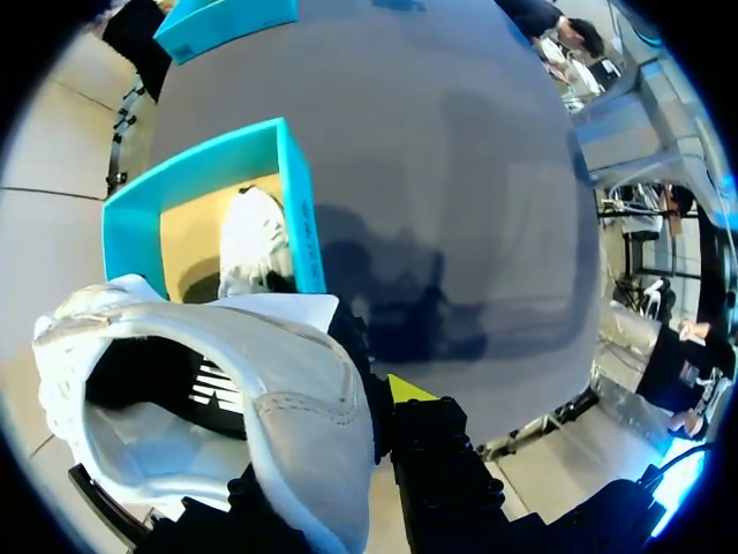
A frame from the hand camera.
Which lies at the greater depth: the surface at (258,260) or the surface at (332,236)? surface at (332,236)
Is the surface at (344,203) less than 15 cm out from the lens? nope
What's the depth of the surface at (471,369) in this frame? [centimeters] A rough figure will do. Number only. 39
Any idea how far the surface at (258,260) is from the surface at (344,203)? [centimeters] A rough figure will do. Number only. 15
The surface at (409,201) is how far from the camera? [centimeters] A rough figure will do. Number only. 35
